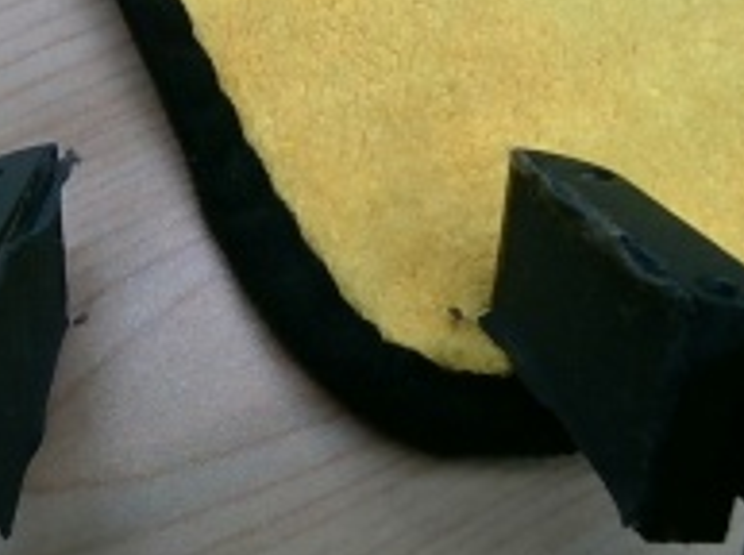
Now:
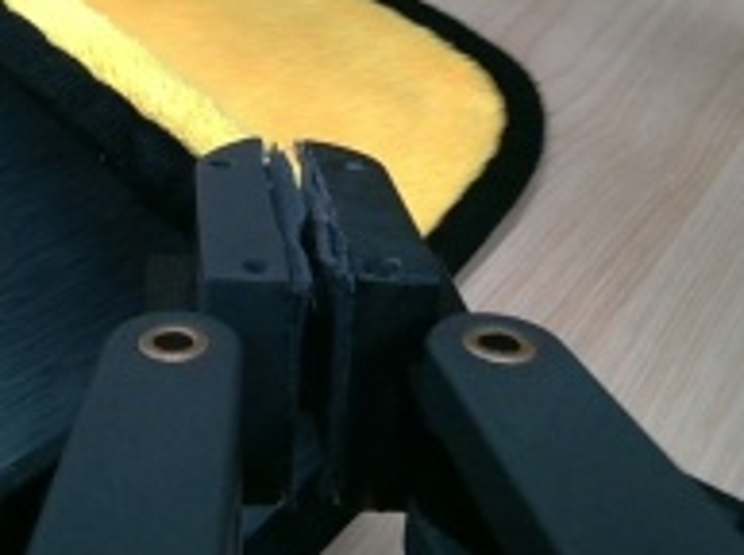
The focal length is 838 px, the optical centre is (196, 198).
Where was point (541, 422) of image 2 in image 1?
on the gripper
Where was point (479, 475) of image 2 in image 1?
on the gripper
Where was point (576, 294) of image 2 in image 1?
out of view
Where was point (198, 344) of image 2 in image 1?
on the gripper
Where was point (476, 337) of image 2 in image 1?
on the gripper
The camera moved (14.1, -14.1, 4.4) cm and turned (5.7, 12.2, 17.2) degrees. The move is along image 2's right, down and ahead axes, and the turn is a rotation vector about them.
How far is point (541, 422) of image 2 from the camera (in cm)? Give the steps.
In image 1: it moves with the camera, so can't triangulate
Estimated depth ≈ 6.3 cm
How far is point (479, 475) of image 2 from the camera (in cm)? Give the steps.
In image 1: it moves with the camera, so can't triangulate
Estimated depth ≈ 6.3 cm
